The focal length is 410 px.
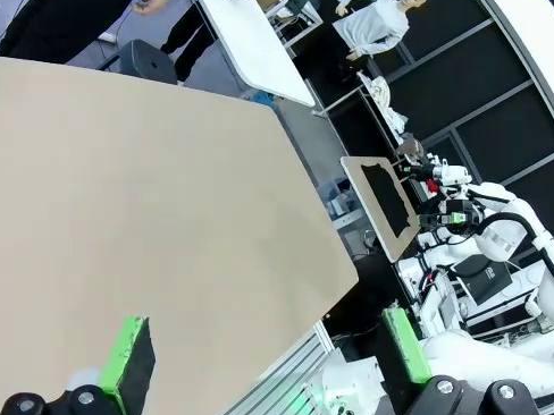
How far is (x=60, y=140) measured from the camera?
52.3 centimetres

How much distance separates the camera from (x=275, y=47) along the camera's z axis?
1.67 m

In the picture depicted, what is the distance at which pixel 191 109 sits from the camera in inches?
33.49

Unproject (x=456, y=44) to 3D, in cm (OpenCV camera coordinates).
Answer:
(223.0, -200.7, 448.0)

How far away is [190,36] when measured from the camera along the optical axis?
2.41m

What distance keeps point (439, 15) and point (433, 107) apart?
1.20 m

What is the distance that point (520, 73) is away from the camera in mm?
4162

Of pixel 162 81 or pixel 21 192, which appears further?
pixel 162 81

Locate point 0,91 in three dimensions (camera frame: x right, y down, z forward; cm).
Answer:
(-37.7, -16.0, 45.8)

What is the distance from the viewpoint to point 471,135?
4581mm

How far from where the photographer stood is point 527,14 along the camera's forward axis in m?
3.83

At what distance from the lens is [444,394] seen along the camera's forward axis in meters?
0.10

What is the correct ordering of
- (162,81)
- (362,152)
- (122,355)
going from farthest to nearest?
(362,152) → (162,81) → (122,355)

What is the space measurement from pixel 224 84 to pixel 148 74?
148.4 cm

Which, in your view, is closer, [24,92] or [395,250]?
[24,92]

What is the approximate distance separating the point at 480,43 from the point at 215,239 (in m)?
4.91

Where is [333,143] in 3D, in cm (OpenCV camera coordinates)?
(69.7, -79.3, 502.0)

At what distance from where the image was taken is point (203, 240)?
2.268 feet

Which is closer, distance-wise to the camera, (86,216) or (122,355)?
(122,355)

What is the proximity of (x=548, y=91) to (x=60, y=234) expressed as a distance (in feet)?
16.61

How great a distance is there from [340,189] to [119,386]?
2367 millimetres

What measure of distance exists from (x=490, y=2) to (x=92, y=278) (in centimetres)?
524.9

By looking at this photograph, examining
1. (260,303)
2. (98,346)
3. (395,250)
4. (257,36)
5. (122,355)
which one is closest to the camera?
(122,355)
